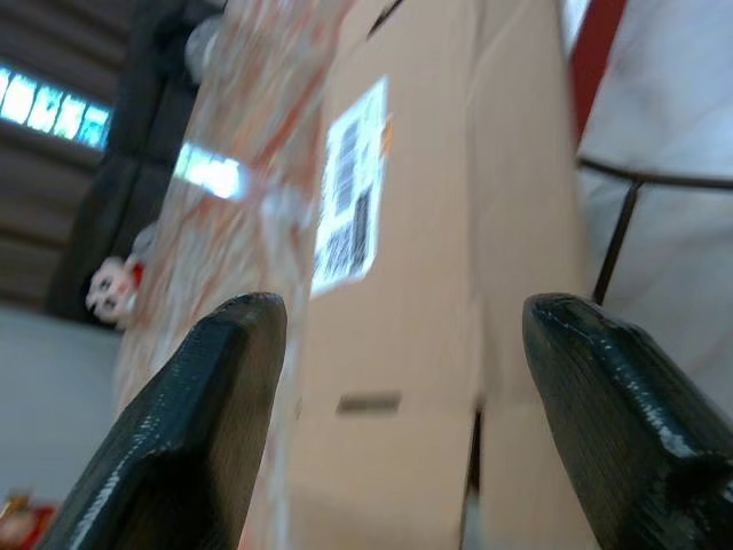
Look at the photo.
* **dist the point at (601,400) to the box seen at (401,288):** 10 cm
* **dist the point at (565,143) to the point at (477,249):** 4 cm
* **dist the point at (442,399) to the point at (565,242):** 5 cm
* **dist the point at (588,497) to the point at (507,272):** 7 cm
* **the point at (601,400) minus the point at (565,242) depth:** -5 cm
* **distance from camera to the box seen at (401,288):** 17 cm
